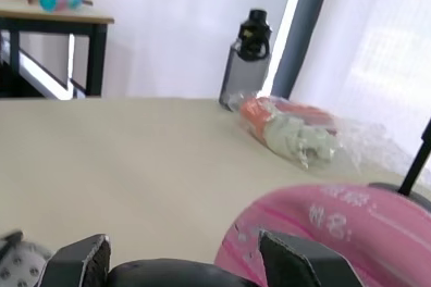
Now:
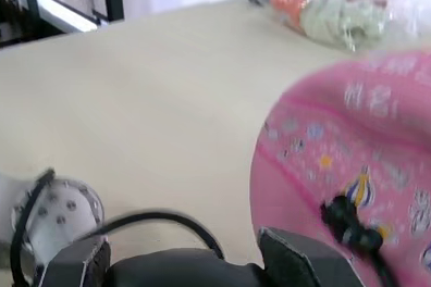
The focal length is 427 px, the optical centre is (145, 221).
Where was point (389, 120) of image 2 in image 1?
[344, 243]
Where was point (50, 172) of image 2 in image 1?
[18, 233]
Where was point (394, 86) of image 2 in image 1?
[350, 214]
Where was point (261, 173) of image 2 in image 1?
hidden
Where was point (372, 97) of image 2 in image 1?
[331, 220]
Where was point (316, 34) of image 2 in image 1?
[276, 147]
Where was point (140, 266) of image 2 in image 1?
on the gripper
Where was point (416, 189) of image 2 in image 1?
out of view
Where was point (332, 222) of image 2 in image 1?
out of view
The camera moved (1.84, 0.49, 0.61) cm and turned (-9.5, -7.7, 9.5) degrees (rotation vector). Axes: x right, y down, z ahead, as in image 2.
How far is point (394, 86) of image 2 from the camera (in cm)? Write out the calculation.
In image 1: (350, 214)
Lens distortion: small
Without the rotation = (350, 214) rotated by (9.5, 7.7, -9.5) degrees = (421, 96)
Parallax in x = 421 - 394 = 27 px
Pixels from centre = 421 - 145 = 276 px
Depth = (focal length · move right - pixels from centre · move ahead) / parallax = (427 · 1.84 - 276 · 0.61) / 27 = (785.68 - 168.36) / 27 = 617.32 / 27 = 22.9 cm
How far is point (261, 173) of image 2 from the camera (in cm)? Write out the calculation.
In image 1: hidden, so can't triangulate
Depth by eye ≈ 29.5 cm
